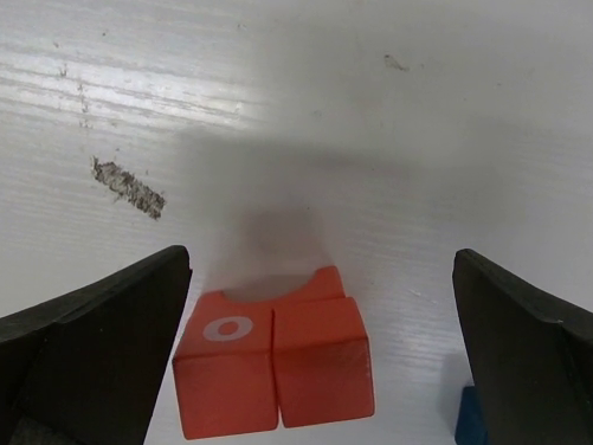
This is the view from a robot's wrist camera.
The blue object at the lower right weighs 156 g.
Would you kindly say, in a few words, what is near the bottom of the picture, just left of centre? Red blocks side by side
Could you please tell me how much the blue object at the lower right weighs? The blue object weighs 156 g.
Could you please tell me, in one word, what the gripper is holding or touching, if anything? Nothing
Which is the more distant of the spot at pixel column 229, row 191 and the red-orange blocks seen at column 275, row 375? the spot at pixel column 229, row 191
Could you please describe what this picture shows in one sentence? Two dark gripper fingers reach in over a scuffed white surface with red blocks on it, and part of a blue object shows at the lower right.
